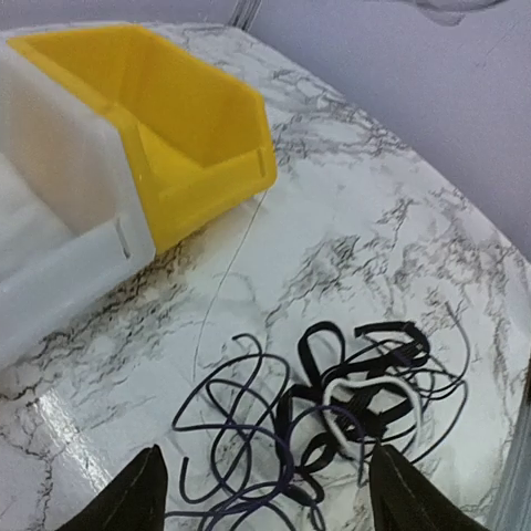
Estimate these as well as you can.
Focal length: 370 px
> Which way should a virtual pan shift the view, left or right, so that the translucent white bin at column 25, row 224 drifts toward the edge? Return JSON.
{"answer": "right"}
> To push the translucent white bin at column 25, row 224 off the nearer of the photo's left and right edges, which side of it do I poke, left or right? Return JSON.
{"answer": "right"}
